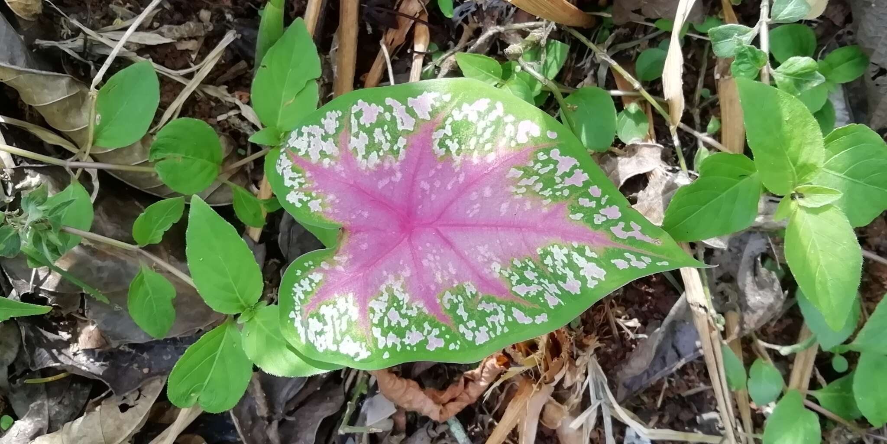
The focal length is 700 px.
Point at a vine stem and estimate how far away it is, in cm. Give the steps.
Location: (131, 249)
Edge pixels: (65, 226), (196, 286)
Size in pixels = √((196 - 65)² + (286 - 226)²) = 144 px
Real size ≈ 6.0 cm
Depth = focal length × real size / size in pixels = 700 × 6.0 / 144 = 29.2 cm
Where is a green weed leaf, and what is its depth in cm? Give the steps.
Location: (824, 260)
Edge pixels: (810, 208), (842, 327)
Size in pixels = √((842 - 810)² + (327 - 208)²) = 123 px
Real size ≈ 4.2 cm
Depth = focal length × real size / size in pixels = 700 × 4.2 / 123 = 23.9 cm
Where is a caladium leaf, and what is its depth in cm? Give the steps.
Location: (448, 225)
Edge pixels: (288, 210), (689, 256)
Size in pixels = √((689 - 288)² + (256 - 210)²) = 404 px
Real size ≈ 14.2 cm
Depth = focal length × real size / size in pixels = 700 × 14.2 / 404 = 24.6 cm
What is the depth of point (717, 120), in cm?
29.9
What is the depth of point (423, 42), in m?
0.320
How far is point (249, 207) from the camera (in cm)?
29.6
